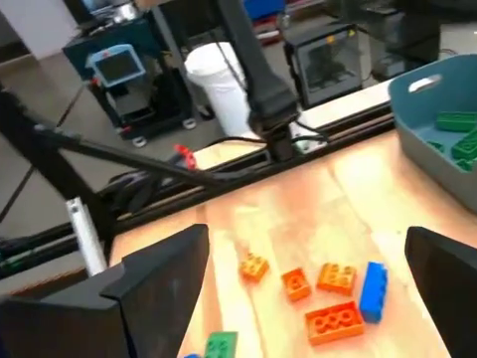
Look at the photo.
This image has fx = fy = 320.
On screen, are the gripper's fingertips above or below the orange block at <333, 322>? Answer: above
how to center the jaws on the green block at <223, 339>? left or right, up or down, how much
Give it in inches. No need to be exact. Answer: left 3, then down 10
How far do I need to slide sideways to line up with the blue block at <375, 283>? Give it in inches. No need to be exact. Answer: right 4
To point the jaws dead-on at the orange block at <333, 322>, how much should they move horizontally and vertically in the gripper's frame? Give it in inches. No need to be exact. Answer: right 2, then down 9
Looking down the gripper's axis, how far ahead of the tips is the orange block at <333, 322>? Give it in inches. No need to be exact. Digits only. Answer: 8
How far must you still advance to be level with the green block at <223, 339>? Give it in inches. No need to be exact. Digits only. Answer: 8
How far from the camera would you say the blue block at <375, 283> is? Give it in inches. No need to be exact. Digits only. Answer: 15
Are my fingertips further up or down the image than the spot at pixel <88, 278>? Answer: up
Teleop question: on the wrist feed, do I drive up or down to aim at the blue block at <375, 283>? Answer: down
